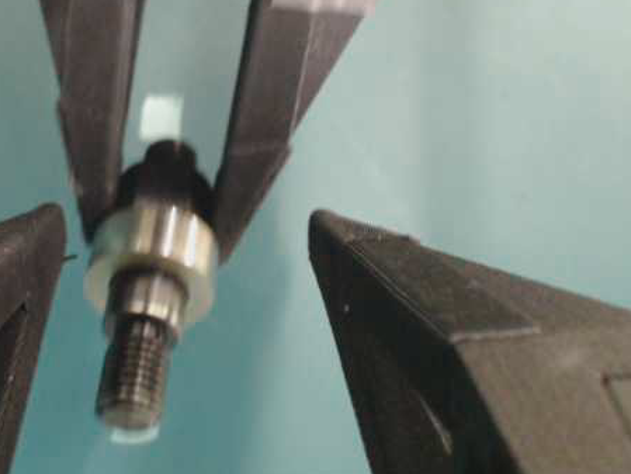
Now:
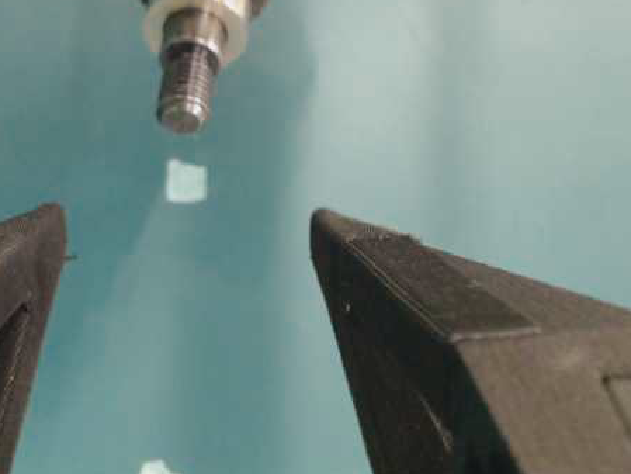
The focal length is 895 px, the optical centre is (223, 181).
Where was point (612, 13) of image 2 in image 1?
[624, 188]
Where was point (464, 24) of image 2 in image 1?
[459, 199]
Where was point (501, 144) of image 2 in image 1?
hidden
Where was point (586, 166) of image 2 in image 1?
hidden
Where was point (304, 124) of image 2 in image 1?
[273, 315]
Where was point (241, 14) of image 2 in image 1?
[204, 270]
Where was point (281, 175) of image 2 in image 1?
[245, 376]
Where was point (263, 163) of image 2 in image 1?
[223, 362]
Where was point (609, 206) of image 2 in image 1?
hidden
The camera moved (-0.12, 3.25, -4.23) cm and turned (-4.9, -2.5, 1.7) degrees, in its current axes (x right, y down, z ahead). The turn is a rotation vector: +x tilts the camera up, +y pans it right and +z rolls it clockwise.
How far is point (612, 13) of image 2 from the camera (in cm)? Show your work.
Same point in image 1: (624, 188)
Lens distortion: small
Corrected for the turn = (624, 188) rotated by (4.9, 2.5, -1.7) degrees = (672, 98)
Parallax in y = 98 − 13 = 85 px
Pixels from centre = 98 − 181 = -83 px
Depth = (focal length × move down − pixels from centre × move ahead) / parallax = (895 × 3.25 − (-83) × (-4.23)) / 85 = (2908.75 − 351.09) / 85 = 2557.66 / 85 = 30.1 cm
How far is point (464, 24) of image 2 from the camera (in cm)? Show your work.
Same point in image 1: (459, 199)
Lens distortion: small
Corrected for the turn = (459, 199) rotated by (4.9, 2.5, -1.7) degrees = (501, 114)
Parallax in y = 114 − 24 = 90 px
Pixels from centre = 114 − 181 = -67 px
Depth = (focal length × move down − pixels from centre × move ahead) / parallax = (895 × 3.25 − (-67) × (-4.23)) / 90 = (2908.75 − 283.41) / 90 = 2625.34 / 90 = 29.2 cm
